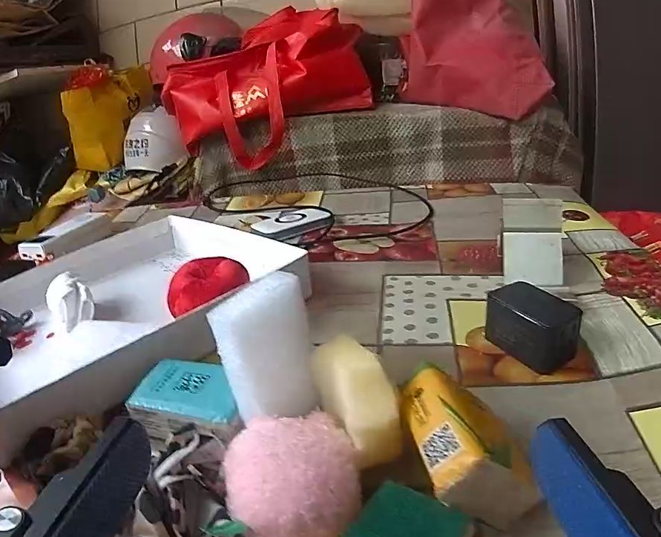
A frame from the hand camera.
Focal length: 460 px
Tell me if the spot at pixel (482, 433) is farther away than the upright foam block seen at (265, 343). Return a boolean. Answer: False
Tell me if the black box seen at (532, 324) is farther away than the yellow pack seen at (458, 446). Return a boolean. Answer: True
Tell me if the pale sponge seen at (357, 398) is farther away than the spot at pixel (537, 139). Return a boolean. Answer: False
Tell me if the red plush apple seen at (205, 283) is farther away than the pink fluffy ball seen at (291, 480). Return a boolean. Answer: True
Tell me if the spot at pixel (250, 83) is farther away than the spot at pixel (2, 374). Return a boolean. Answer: True
